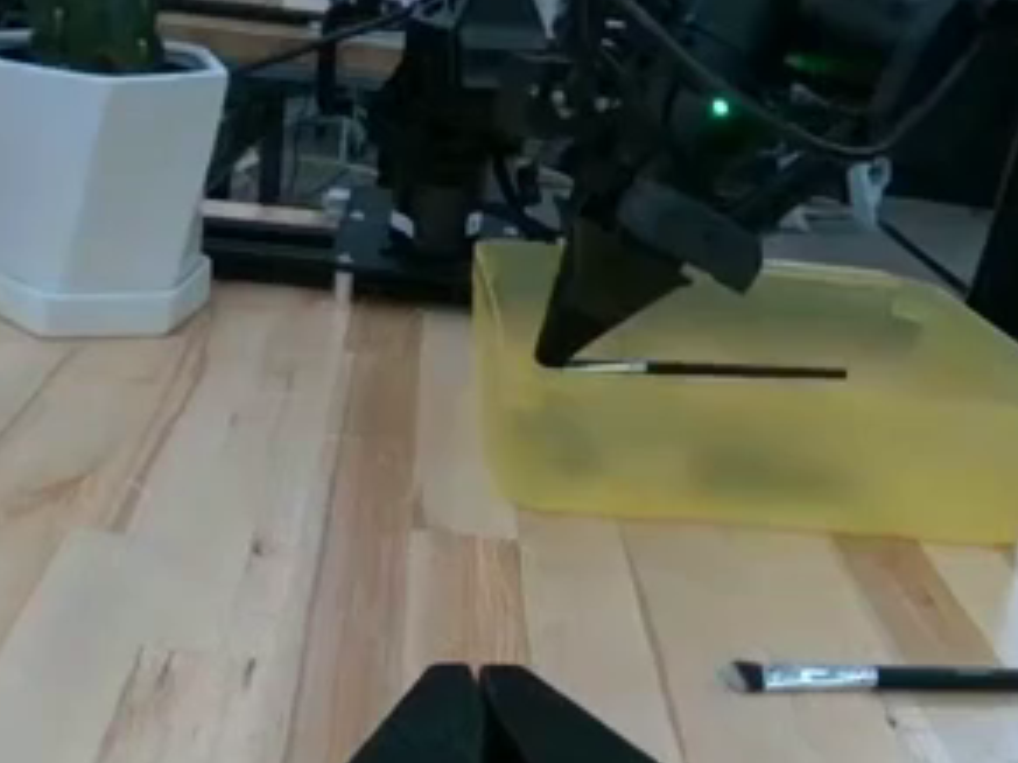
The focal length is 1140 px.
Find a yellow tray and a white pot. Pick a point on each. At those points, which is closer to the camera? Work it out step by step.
Yellow tray: pixel (925, 446), depth ≈ 47.1 cm
White pot: pixel (92, 145), depth ≈ 55.7 cm
Depths: 47.1 < 55.7
Closer to the camera: yellow tray
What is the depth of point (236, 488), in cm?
48.2
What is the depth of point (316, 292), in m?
0.710
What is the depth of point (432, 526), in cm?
46.7
